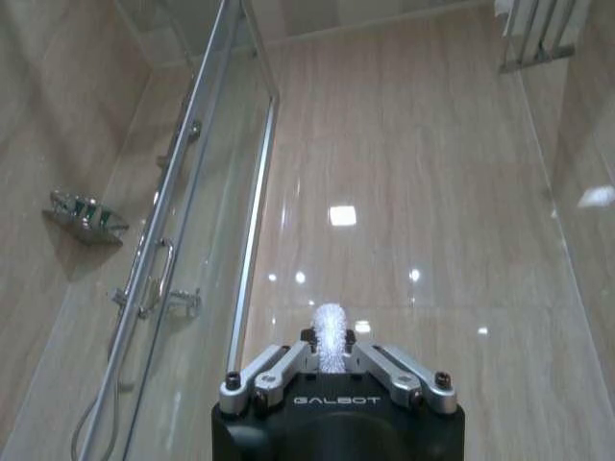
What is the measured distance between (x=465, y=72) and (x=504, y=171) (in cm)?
44.2

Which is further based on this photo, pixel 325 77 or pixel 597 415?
pixel 325 77

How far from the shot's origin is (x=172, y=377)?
2.579ft

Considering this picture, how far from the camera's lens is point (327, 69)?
159.9cm

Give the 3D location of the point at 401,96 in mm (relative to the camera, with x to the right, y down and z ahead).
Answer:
(408, -469, 1419)

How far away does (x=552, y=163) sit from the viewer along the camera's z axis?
108.4 cm

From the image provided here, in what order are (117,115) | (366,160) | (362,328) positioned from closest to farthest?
(362,328) < (366,160) < (117,115)

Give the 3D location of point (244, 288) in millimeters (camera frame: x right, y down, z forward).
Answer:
(-249, 153, 1155)

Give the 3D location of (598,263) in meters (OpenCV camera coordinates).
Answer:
(0.792, 0.063, 0.858)

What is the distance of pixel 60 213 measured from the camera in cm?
132.1

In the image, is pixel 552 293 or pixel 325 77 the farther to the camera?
pixel 325 77

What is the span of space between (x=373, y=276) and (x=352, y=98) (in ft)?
2.305

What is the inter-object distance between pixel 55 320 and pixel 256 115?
1080mm

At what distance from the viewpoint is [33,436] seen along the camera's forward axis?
111.3cm

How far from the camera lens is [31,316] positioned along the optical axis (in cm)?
122.7

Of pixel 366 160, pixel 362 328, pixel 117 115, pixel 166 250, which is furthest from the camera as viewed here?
pixel 117 115

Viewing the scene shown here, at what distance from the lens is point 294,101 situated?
5.113 ft

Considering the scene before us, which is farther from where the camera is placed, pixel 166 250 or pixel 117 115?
pixel 117 115

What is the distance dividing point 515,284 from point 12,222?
181.5cm

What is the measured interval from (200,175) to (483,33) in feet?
4.581

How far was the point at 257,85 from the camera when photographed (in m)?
1.426

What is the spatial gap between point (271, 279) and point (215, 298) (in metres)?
0.238

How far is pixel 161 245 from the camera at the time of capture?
803 mm
